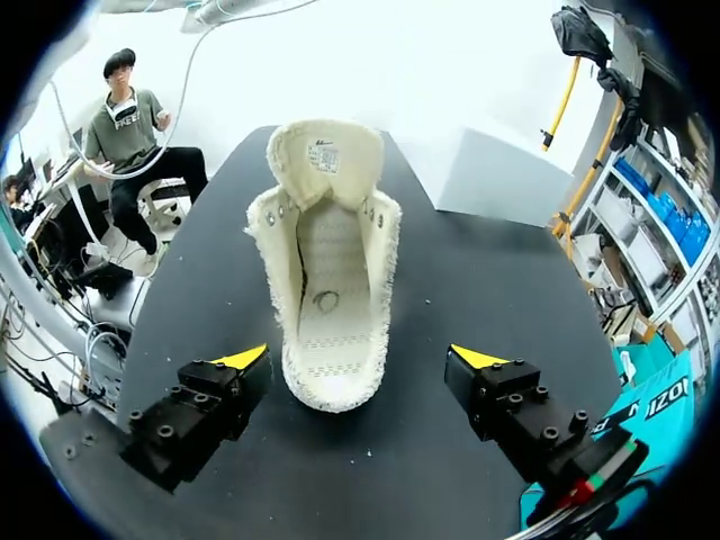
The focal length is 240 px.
Operator: Please identify which of the shoe near (327,271) and the shoebox near (495,169) is nearest the camera.
Robot: The shoe.
Operator: Please identify which of the surface at (224,126) and the surface at (442,314) is nearest the camera.
Robot: The surface at (442,314).
Operator: Please identify which of the surface at (513,117) and the surface at (371,200) is nearest the camera.
Robot: The surface at (371,200).
Operator: Please identify which of the surface at (468,257) and the surface at (230,147) is nearest the camera.
Robot: The surface at (468,257).
Operator: The surface at (381,438) is how far from the camera? [centimeters] Round it. Write numbers in words.
Robot: Fourteen centimetres.
Operator: I want to know how far the shoe near (327,271) is from the shoebox near (495,169). [centimeters] Round it. Write numbers in words.
Robot: Twenty-nine centimetres.
Operator: Taking depth into account, what's the distance between the surface at (468,257) and the surface at (230,147)? [centimeters] Round it. Write numbers in words.
Robot: One hundred seventy-one centimetres.
